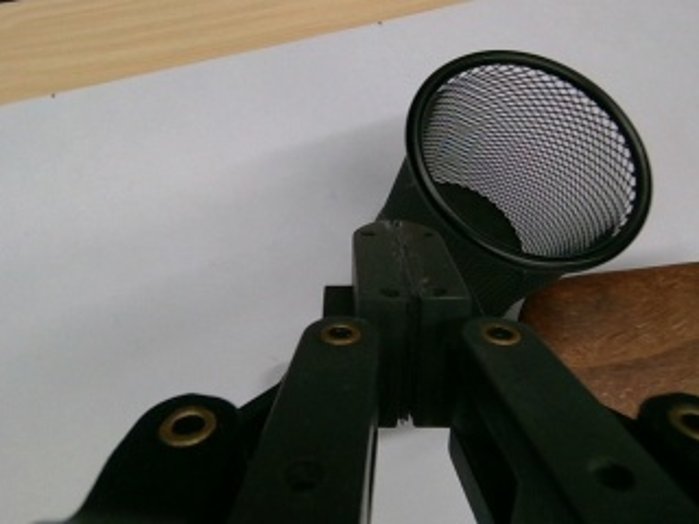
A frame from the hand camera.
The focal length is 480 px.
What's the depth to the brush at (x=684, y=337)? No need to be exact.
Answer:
Approx. 202 mm.
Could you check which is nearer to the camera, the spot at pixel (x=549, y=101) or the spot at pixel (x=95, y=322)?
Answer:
The spot at pixel (x=549, y=101).
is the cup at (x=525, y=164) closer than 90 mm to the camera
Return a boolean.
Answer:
False
